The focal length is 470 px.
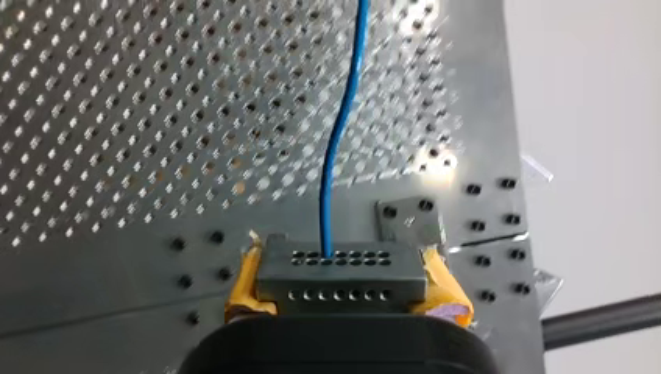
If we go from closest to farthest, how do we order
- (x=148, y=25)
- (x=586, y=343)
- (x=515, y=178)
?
(x=148, y=25) < (x=515, y=178) < (x=586, y=343)

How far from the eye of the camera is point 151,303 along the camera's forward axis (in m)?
0.37

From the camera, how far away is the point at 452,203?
1.275 ft

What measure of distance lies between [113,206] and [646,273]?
1.589 ft

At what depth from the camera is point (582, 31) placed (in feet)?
1.31

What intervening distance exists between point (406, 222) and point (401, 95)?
102 millimetres

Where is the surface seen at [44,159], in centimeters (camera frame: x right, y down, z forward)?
(-21.7, -3.0, 35.5)

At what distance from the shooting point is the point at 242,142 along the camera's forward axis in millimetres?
368

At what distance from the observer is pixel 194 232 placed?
371 millimetres

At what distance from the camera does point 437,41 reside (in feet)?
1.23

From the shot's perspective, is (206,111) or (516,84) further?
(516,84)

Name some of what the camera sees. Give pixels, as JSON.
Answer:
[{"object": "grey connector", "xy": [340, 276]}]

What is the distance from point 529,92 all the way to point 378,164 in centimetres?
14.6

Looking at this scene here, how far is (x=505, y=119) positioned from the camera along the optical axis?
38.7 cm

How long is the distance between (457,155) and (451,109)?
0.04 meters

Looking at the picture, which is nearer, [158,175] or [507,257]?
[158,175]

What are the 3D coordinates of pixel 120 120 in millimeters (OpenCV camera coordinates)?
(-161, -60, 358)

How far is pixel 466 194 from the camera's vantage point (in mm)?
389
